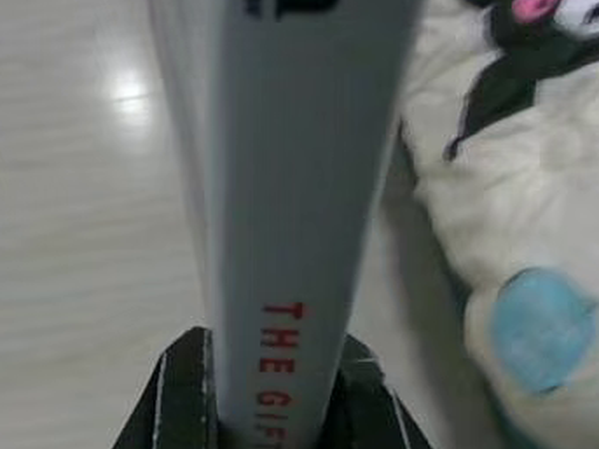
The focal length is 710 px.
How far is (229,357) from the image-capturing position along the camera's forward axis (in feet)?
0.222

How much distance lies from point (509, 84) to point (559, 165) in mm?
81

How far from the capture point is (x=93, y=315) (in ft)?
2.884

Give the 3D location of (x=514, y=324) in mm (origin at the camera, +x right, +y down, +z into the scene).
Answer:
(148, 70, 522)

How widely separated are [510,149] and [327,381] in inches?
20.09

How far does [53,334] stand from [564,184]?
0.618 meters

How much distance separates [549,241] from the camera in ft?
1.644

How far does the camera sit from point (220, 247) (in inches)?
2.37

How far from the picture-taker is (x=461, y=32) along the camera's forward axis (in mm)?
624

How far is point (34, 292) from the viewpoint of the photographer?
0.896 meters

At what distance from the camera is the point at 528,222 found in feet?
1.712

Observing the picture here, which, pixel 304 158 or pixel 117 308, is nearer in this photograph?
pixel 304 158

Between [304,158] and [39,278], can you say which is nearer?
[304,158]

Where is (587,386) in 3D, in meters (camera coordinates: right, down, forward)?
(0.180, 0.103, 0.474)

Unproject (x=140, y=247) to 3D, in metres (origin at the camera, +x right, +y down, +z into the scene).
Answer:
(-0.214, 0.030, 0.949)

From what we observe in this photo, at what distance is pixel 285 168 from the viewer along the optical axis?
0.059m

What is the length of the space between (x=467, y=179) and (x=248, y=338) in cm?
53.5

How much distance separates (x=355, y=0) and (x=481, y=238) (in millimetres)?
525

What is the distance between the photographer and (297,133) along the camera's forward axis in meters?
0.057

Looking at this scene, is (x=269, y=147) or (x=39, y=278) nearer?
(x=269, y=147)

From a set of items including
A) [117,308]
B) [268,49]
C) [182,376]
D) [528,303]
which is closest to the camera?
[268,49]

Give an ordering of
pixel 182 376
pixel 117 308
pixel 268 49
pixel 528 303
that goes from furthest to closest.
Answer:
pixel 117 308 > pixel 528 303 > pixel 182 376 > pixel 268 49

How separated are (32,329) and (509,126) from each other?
23.98 inches
